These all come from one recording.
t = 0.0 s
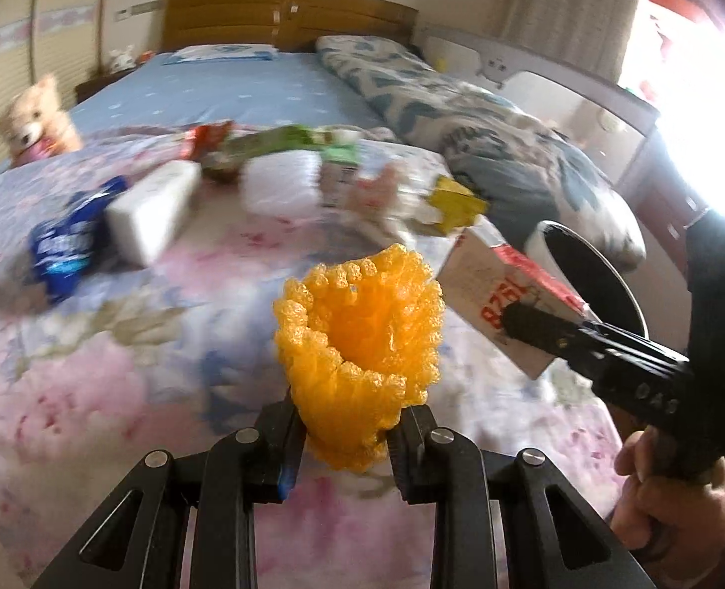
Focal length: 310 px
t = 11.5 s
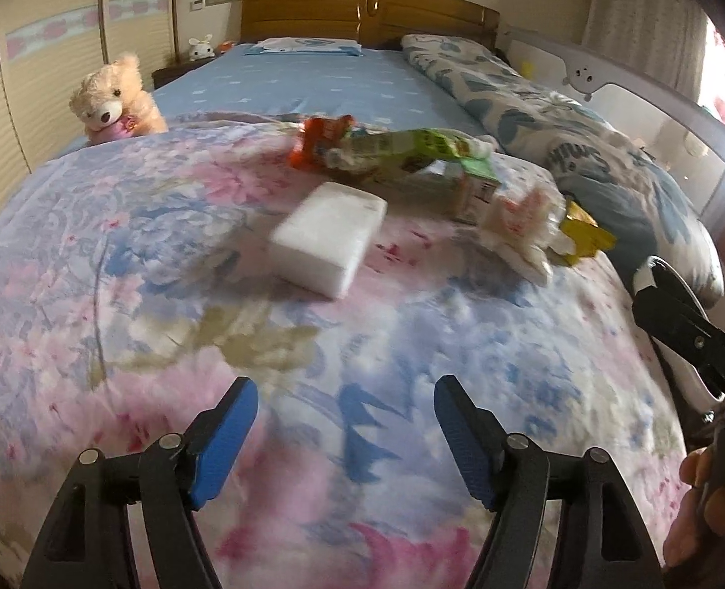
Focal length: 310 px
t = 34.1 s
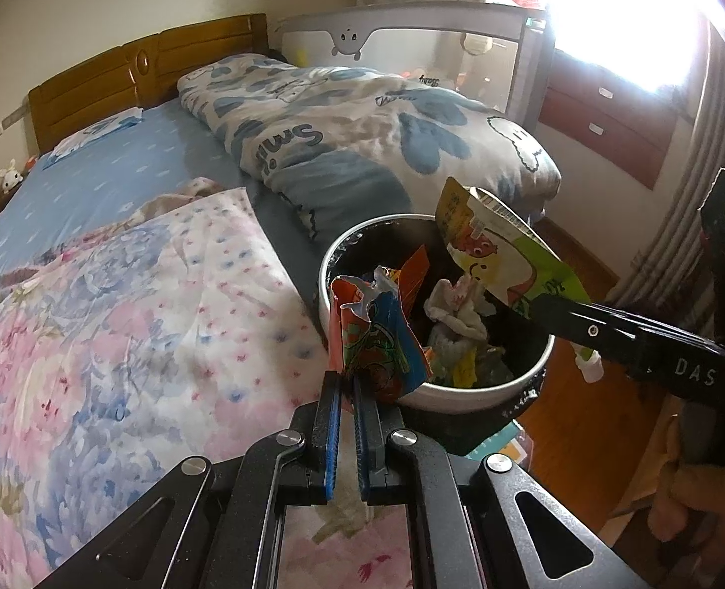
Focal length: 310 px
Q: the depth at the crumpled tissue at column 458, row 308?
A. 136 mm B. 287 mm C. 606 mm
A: B. 287 mm
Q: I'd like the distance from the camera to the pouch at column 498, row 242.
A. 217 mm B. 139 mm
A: B. 139 mm
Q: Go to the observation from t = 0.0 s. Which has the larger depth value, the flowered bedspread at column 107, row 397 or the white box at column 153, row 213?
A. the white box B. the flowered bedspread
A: A. the white box
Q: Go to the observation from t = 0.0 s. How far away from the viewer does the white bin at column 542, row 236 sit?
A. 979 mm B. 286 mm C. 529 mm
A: B. 286 mm
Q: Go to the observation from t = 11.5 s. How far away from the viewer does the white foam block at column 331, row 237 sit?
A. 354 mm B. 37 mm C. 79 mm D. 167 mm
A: D. 167 mm
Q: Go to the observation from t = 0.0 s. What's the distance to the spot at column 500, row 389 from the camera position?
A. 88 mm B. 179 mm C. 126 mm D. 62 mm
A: B. 179 mm
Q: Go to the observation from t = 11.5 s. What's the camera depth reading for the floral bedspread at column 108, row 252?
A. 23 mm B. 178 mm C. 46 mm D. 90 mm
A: B. 178 mm
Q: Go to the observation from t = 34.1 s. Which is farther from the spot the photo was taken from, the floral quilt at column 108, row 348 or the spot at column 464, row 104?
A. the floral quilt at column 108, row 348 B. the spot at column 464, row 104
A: B. the spot at column 464, row 104
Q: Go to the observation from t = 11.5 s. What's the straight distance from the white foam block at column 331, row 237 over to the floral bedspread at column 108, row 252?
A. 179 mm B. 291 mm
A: A. 179 mm
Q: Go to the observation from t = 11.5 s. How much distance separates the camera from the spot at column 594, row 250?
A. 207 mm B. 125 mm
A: A. 207 mm
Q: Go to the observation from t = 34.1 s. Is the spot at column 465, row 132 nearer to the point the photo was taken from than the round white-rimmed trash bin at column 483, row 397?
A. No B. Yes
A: A. No
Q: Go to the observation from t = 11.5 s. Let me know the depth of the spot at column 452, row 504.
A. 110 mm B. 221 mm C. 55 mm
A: A. 110 mm
